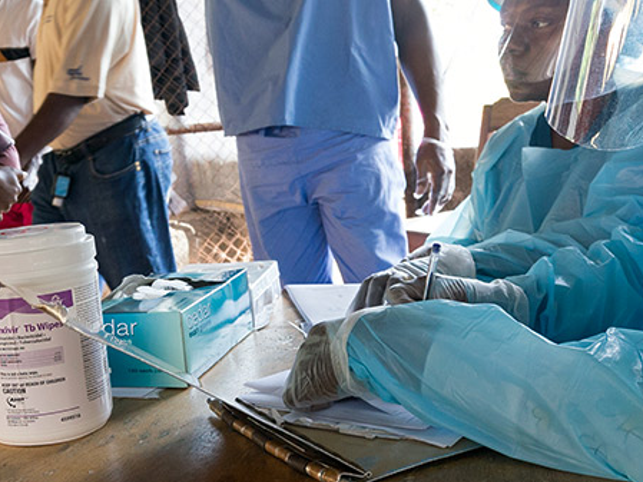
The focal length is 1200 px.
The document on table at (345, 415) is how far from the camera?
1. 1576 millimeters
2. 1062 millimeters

2.

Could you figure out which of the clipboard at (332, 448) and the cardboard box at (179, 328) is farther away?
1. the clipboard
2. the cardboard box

2.

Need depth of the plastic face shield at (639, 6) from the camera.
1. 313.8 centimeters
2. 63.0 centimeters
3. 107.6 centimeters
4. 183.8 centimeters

3.

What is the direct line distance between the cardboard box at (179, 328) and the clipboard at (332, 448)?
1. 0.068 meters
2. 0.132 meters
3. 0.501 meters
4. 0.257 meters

4.

